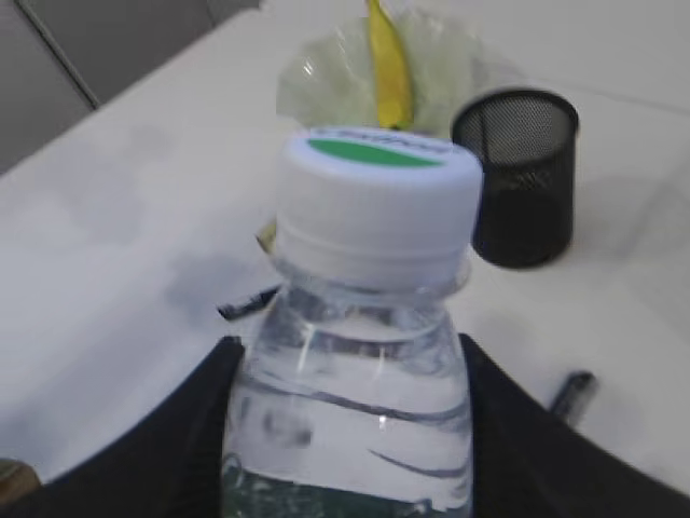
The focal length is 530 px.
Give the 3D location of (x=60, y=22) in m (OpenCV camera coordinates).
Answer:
(-0.650, -0.491, 1.211)

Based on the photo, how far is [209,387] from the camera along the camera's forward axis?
92 millimetres

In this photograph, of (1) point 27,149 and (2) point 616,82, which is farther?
(1) point 27,149

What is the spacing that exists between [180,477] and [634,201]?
0.44 m

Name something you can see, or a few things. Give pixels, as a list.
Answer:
- white cap (377, 205)

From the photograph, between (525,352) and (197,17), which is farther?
(197,17)

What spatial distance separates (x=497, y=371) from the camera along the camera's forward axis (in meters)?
0.10

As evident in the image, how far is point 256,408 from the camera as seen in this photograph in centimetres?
9.1

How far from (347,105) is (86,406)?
16.25 inches

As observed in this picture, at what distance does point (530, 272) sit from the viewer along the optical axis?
41.1 centimetres

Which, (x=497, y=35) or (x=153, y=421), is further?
(x=497, y=35)

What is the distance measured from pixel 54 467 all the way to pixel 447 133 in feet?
1.49

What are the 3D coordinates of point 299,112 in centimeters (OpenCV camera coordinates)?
(-5.3, -13.7, 57.8)

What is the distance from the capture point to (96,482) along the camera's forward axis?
0.07 metres

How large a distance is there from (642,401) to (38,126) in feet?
4.39

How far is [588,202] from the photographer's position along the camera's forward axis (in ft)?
1.45

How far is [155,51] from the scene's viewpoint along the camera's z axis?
141.3 centimetres

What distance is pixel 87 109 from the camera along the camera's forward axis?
1324 millimetres
